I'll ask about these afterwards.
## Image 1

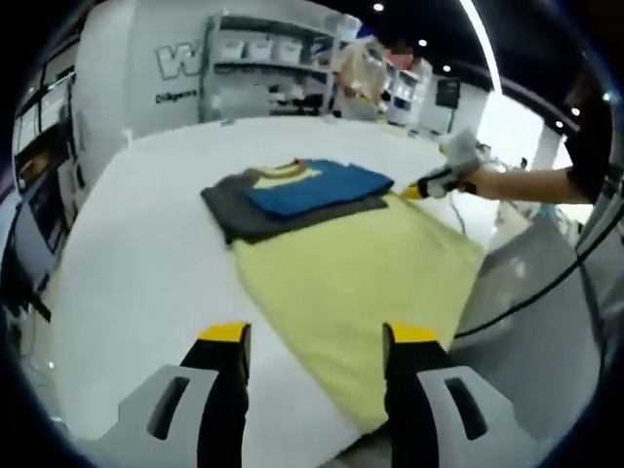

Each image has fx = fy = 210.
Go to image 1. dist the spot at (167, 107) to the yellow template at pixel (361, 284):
2.803m
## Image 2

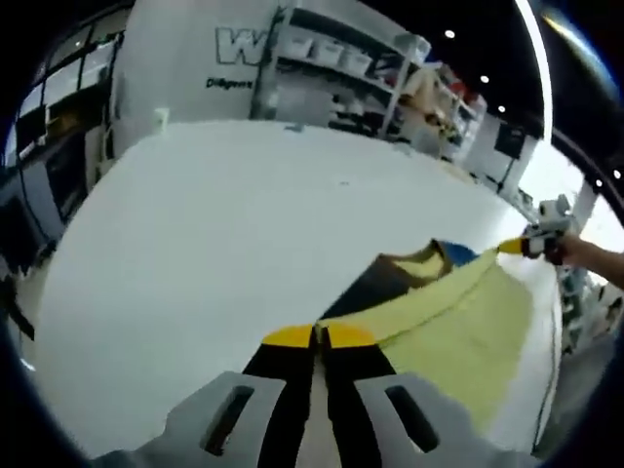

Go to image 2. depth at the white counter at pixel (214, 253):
0.192m
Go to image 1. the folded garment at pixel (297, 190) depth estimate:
0.355m
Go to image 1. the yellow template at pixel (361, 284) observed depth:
0.223m
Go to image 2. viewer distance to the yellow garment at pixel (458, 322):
0.173m
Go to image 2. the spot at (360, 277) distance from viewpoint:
0.203m
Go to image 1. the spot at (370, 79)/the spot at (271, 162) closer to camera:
The spot at (271, 162)
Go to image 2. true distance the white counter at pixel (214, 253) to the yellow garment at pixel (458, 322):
0.270m
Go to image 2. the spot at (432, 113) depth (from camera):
1.158m
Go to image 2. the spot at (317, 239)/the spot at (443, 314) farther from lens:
The spot at (317, 239)
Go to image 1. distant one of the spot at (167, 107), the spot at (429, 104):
The spot at (429, 104)
